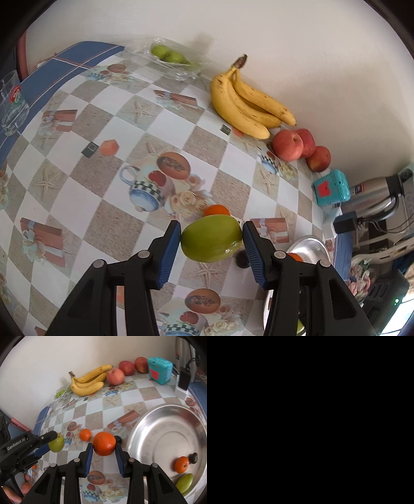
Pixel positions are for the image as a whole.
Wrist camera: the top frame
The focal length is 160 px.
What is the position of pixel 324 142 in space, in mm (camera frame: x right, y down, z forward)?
(364, -124, 398)

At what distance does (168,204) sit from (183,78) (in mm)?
236

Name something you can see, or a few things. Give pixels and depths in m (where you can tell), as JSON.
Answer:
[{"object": "drinking glass", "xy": [12, 103]}, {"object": "green fruit", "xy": [211, 238], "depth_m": 0.107}, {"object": "glass bowl", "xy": [180, 72]}]

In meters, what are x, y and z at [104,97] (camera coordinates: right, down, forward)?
(-0.189, -0.152, 0.211)

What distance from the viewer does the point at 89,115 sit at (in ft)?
0.63

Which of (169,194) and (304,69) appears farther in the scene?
(304,69)

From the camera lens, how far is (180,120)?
260mm

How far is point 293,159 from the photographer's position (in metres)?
0.32

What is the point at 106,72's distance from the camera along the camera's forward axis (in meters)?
0.23

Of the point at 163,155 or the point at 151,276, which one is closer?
the point at 151,276

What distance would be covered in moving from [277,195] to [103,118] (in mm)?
341

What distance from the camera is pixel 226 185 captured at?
0.25 metres

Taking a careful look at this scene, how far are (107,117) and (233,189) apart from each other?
240 mm

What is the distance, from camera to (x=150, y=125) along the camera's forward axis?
23.3 cm

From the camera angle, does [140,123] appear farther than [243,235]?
Yes

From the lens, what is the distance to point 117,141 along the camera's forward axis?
0.20 metres

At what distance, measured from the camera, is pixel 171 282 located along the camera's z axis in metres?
0.17
